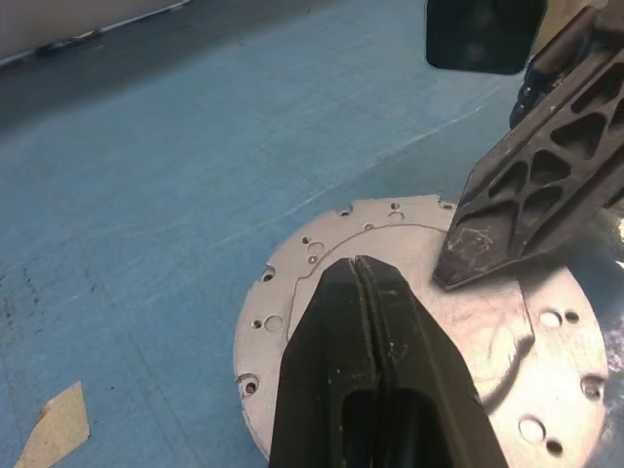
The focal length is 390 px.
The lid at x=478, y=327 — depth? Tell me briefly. The depth is 3.8 inches.
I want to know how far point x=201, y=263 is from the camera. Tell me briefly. About 7.1 inches from the camera.
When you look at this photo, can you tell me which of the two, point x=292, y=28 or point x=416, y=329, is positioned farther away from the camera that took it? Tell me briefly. Point x=292, y=28 sits farther back.
